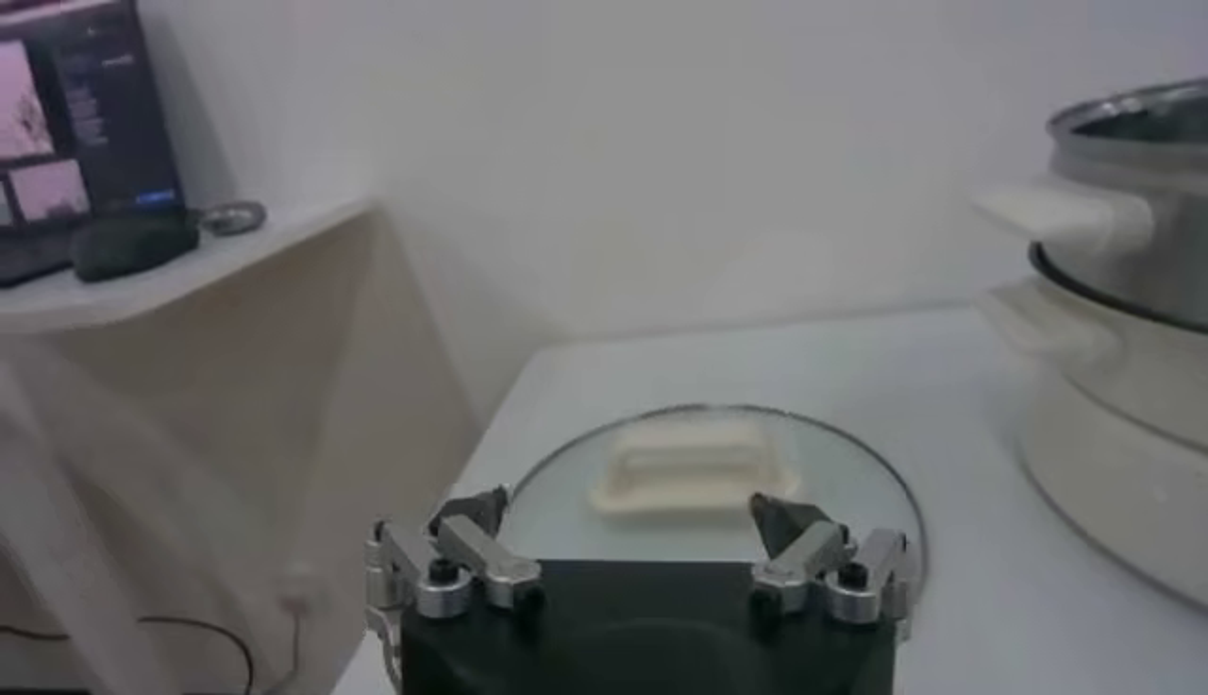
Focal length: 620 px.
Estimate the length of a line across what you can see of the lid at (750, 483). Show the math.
Physical size ~ 28.0 cm
Edge pixels: (522, 482), (905, 484)
Size in the image = sqrt((905 - 522)**2 + (484 - 482)**2) = 383 px
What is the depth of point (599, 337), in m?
0.742
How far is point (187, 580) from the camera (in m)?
1.106
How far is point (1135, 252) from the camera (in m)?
0.269
